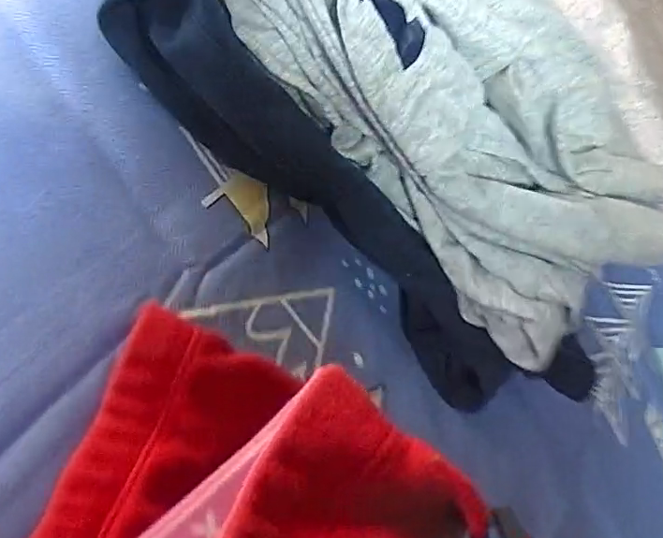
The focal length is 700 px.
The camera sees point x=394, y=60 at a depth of 26.9 cm.
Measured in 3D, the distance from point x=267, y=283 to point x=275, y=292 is 0.6 cm.
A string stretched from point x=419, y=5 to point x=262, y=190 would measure 11.4 cm.
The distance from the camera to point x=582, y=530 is 42.4 cm.
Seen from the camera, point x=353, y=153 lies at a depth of 30.4 cm.
